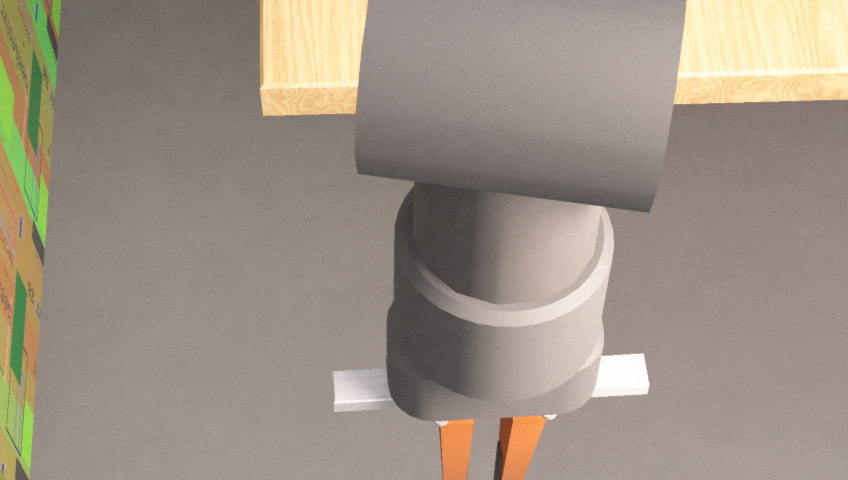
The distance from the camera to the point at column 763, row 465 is 1.47 m.
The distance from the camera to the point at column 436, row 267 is 0.48 m.
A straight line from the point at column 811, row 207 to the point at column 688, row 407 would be 0.23 m long.
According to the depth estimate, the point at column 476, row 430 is 1.48 m from the camera.
